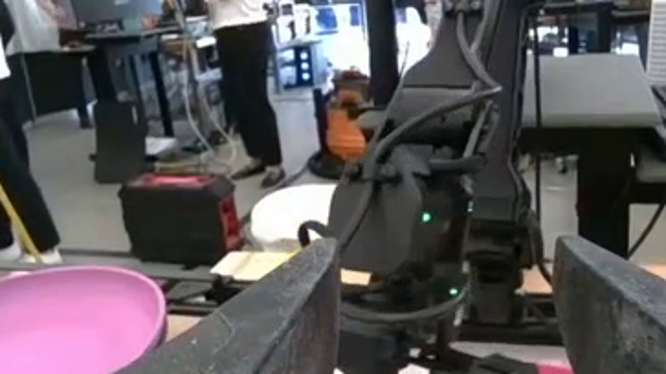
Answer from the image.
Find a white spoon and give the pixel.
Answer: Not in the image
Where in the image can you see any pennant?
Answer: Not in view
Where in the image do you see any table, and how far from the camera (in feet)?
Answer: (591, 96), 3 ft
